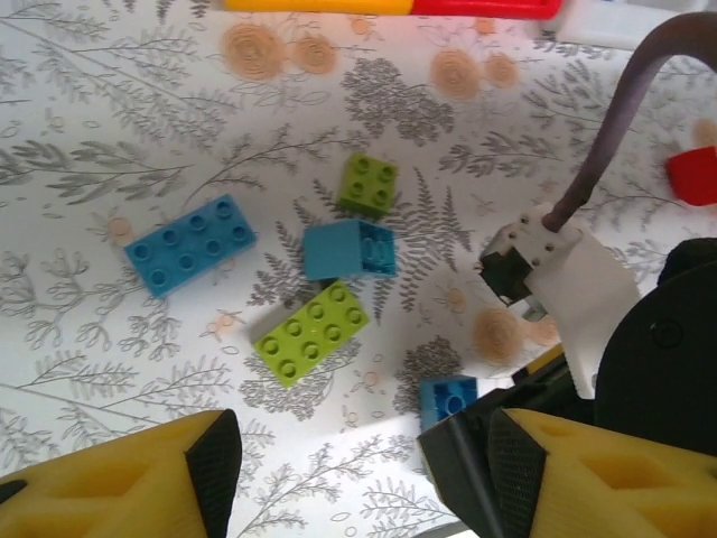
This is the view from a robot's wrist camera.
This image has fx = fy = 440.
Question: Suppose a haze effect is added that grows stronger toward the bottom of the picture; which of the small blue lego @ <444, 395> or the square lime lego @ <366, 191> looks hazier?
Answer: the small blue lego

Question: Using only one horizontal arrow key, which one, left or right, walks a crosshair from the blue brick @ <215, 232> onto the square lime lego @ <366, 191>?
Answer: right

Question: If the square lime lego @ <366, 191> and the blue brick @ <215, 232> swapped places, would the square lime lego @ <366, 191> end up farther left in the picture?
Answer: yes

Question: In standard image coordinates, where y grows downward, which of the small blue lego @ <444, 395> or the blue brick @ <215, 232> has the larger y value?
Answer: the small blue lego

